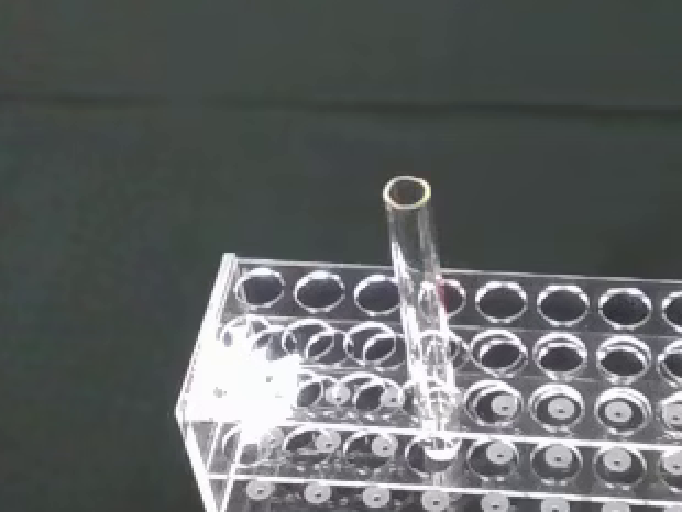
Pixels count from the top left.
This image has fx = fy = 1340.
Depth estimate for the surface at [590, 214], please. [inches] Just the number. 25.4
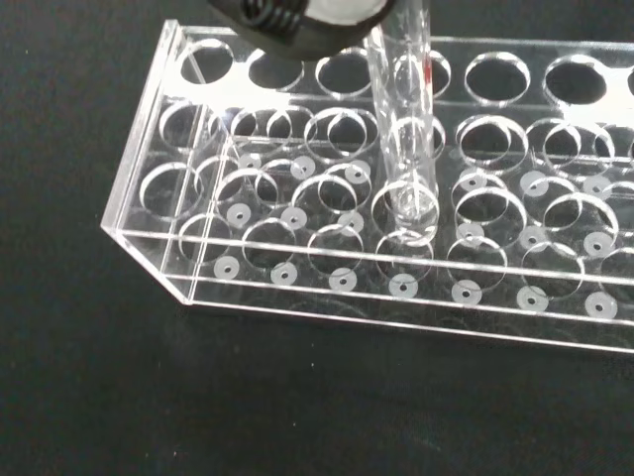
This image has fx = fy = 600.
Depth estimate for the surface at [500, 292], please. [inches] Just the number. 9.1
